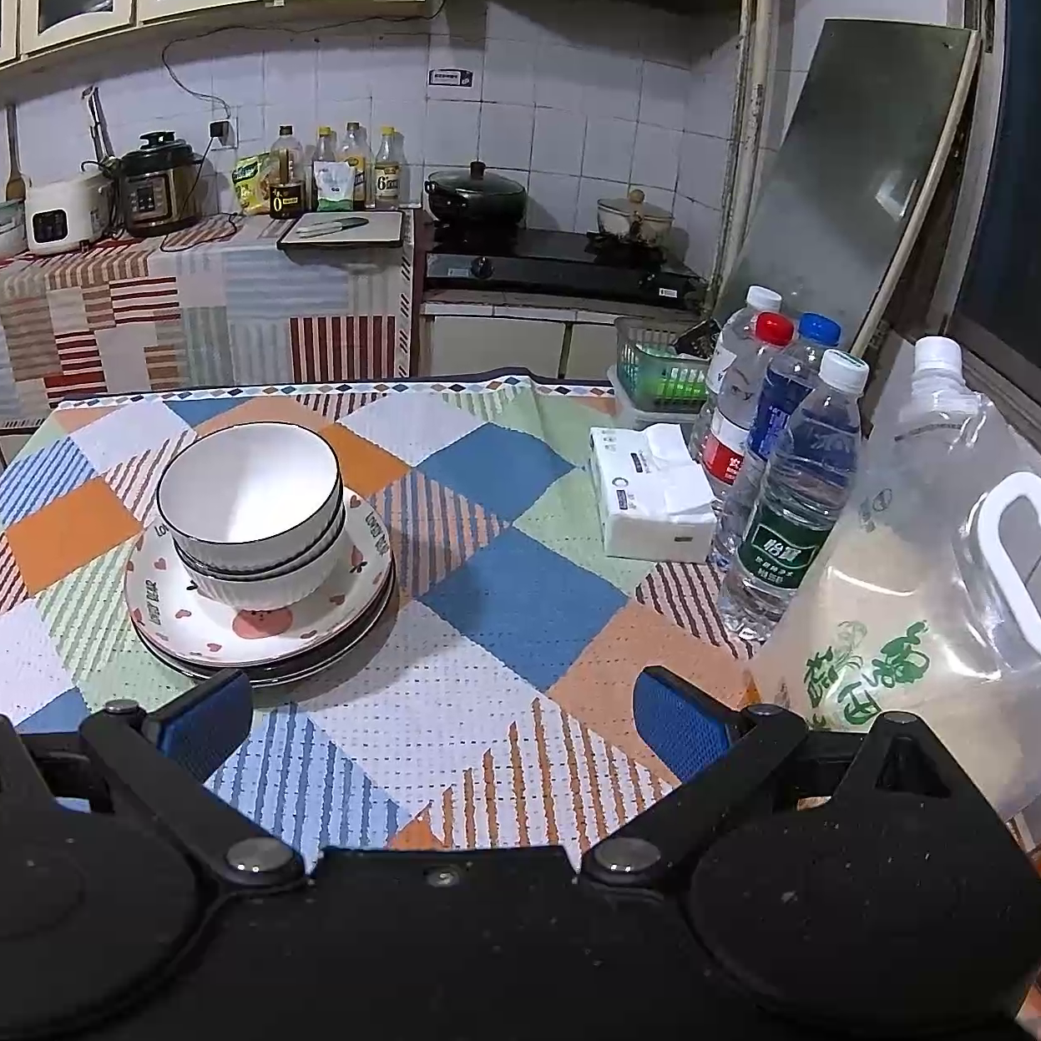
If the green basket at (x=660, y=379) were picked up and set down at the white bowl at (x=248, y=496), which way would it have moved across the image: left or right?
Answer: Left
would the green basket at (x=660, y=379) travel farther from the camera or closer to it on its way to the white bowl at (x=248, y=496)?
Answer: Closer
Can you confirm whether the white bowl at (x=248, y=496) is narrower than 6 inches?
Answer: Yes
